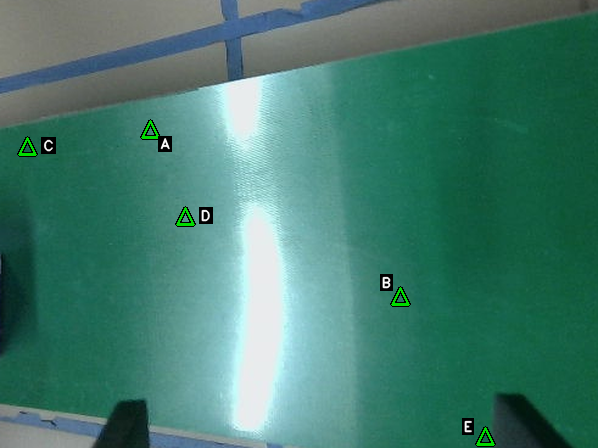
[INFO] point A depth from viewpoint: 24.7 cm
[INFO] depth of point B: 21.1 cm
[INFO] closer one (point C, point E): Point E
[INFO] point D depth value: 24.6 cm
